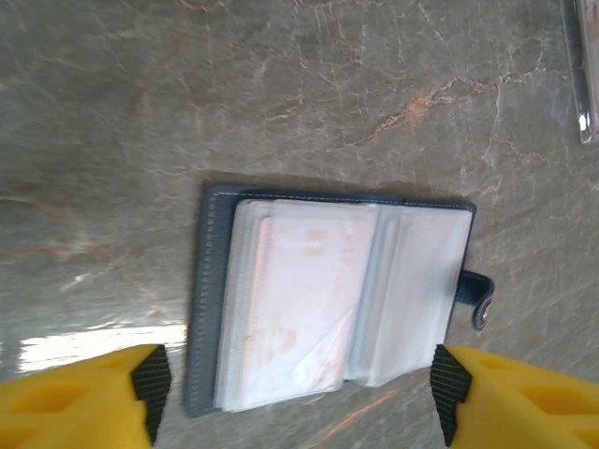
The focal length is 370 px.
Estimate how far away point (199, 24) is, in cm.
12.6
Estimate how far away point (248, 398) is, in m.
0.163
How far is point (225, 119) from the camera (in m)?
0.138
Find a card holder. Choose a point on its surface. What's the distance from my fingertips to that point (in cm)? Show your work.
Where the fingertips would meet: pixel (299, 361), depth ≈ 9.4 cm
Card holder: pixel (238, 210), depth ≈ 14.4 cm
Ahead = object depth − fingertip depth = 14.4 − 9.4 = 5.0 cm
Right of the fingertips ≈ -2.3 cm
Down from the fingertips ≈ -4.0 cm
Straight-line distance = √(ahead² + right² + down²) = √(5.0² + (-2.3)² + (-4.0)²) = 6.8 cm
